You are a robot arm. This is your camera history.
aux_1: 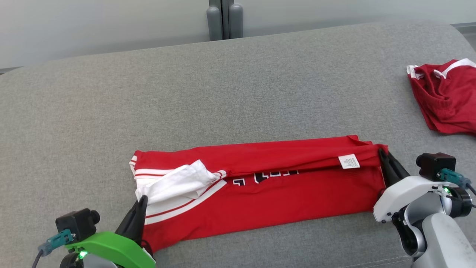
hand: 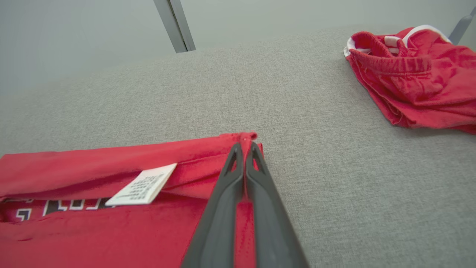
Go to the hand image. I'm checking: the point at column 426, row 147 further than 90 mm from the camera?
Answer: yes
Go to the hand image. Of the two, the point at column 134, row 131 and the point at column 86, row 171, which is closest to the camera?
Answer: point at column 86, row 171
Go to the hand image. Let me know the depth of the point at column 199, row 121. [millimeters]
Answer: 218
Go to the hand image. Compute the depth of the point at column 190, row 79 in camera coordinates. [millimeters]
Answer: 281
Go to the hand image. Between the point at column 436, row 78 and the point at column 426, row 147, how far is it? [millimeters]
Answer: 63
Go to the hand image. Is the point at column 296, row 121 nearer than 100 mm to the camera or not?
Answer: no
